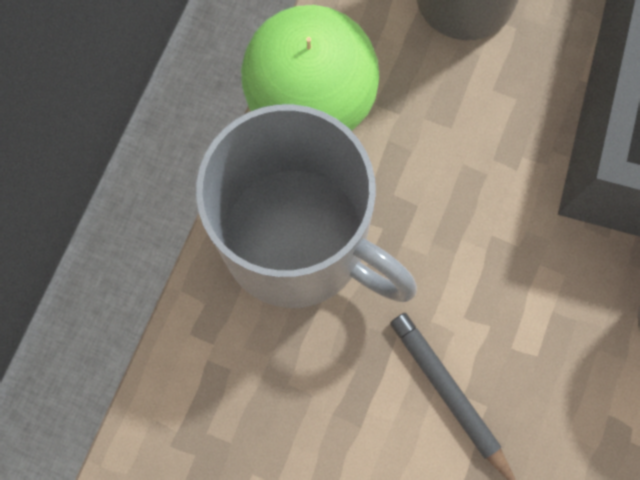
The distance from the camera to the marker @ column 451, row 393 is 18.5 in.
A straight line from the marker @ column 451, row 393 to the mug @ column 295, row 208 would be 5.6 in long.
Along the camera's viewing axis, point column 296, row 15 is 18.2 in out.
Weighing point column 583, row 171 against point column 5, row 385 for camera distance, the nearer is point column 583, row 171.
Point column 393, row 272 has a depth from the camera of 16.1 in.
